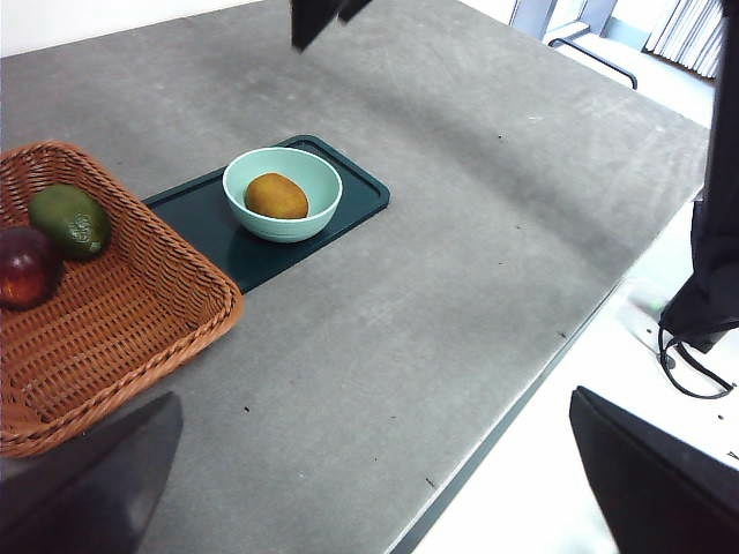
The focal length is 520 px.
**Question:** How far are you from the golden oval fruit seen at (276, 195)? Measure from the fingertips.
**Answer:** I'd put it at 44.0 cm.

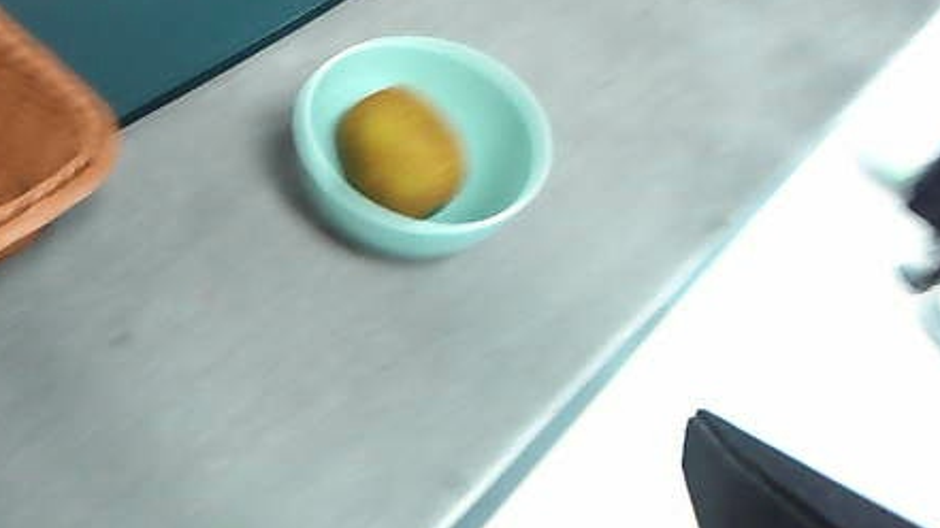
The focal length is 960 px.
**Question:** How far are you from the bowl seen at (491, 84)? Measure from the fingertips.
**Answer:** I'd put it at 39.3 cm.

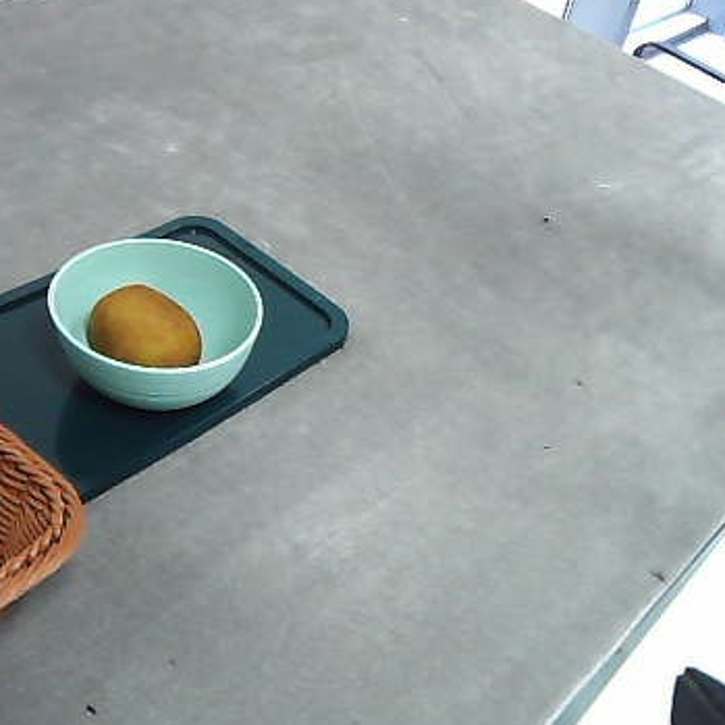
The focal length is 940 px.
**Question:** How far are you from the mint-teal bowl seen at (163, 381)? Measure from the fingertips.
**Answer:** I'd put it at 41.5 cm.

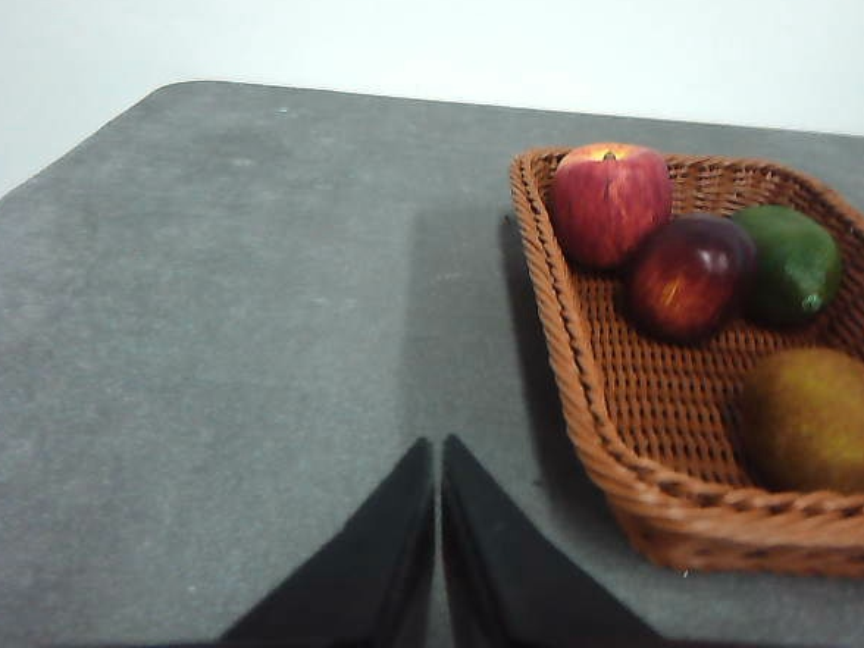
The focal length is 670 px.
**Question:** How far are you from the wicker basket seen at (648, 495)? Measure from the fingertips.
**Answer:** I'd put it at 9.9 cm.

